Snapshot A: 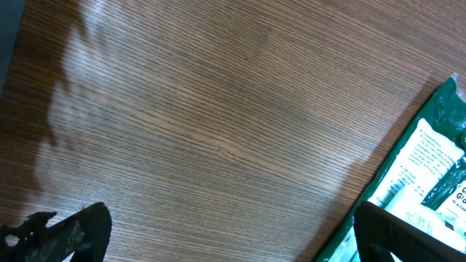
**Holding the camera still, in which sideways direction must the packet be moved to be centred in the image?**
left

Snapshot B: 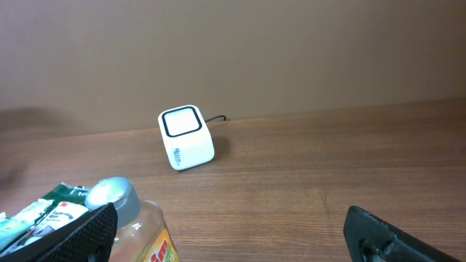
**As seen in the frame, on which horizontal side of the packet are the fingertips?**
right

